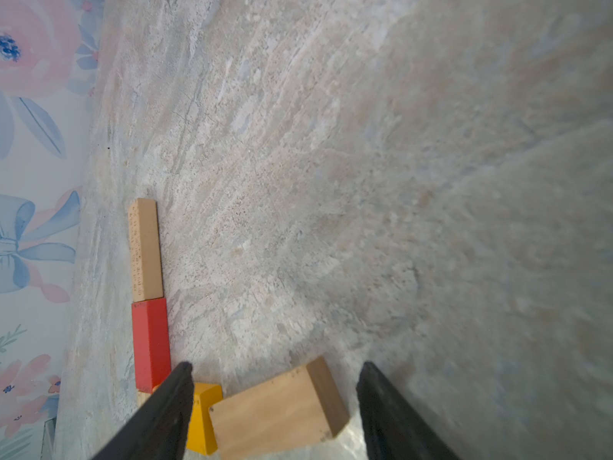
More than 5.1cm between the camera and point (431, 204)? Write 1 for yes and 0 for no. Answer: 1
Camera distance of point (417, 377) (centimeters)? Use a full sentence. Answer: Point (417, 377) has a depth from the camera of 9.1cm.
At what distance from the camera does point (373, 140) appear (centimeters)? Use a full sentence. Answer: Point (373, 140) is at a depth of 10.3cm.
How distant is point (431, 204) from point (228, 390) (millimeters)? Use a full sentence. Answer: The Euclidean distance from point (228, 390) to point (431, 204) measures 138mm.
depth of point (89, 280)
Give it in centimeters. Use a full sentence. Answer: The camera sees point (89, 280) at a depth of 30.3cm.
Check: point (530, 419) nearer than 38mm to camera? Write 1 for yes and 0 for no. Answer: 0
